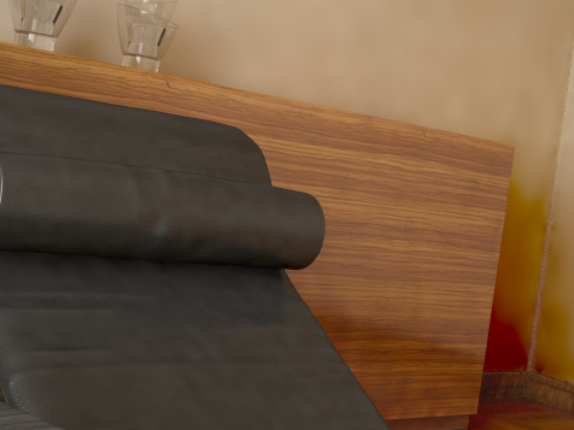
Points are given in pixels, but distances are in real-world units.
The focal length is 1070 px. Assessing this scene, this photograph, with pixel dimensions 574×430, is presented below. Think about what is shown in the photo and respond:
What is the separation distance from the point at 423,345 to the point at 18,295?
177 centimetres

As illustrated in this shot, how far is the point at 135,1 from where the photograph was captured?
251cm

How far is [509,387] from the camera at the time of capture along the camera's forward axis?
158 inches

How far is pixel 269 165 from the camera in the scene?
264 cm

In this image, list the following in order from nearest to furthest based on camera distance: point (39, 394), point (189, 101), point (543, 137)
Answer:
point (39, 394)
point (189, 101)
point (543, 137)

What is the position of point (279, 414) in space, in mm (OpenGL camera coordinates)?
(-8, -272, -1524)

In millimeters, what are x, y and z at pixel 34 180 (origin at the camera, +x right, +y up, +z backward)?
(-333, 49, -1466)

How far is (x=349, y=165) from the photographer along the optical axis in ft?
9.19

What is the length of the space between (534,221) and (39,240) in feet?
9.19

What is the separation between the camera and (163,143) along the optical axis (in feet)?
5.82

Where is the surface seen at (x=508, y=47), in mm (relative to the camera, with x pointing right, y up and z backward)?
(801, 603, -3777)

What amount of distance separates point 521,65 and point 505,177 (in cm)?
80

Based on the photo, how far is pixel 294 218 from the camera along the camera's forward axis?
1.73 m

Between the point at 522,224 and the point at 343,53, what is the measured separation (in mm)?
1098

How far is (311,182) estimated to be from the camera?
273 centimetres

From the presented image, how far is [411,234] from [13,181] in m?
1.68

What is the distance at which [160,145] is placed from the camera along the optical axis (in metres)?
1.77

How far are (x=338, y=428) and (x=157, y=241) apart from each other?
1.22ft

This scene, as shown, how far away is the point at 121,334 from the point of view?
1512 mm

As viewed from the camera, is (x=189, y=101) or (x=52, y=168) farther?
(x=189, y=101)

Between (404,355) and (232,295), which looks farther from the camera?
(404,355)

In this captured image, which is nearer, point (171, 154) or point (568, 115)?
point (171, 154)

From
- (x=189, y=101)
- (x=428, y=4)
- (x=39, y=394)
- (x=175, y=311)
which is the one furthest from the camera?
(x=428, y=4)
